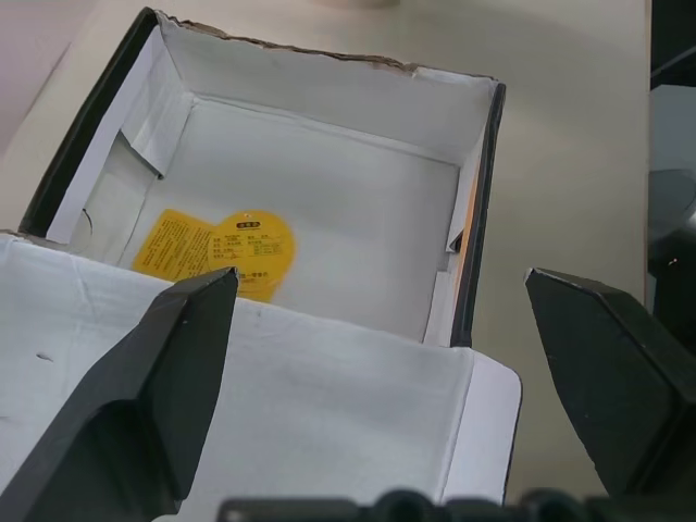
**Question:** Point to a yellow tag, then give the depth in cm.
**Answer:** [219, 249], 23 cm

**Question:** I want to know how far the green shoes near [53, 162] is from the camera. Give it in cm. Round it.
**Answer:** No green shoes visible.

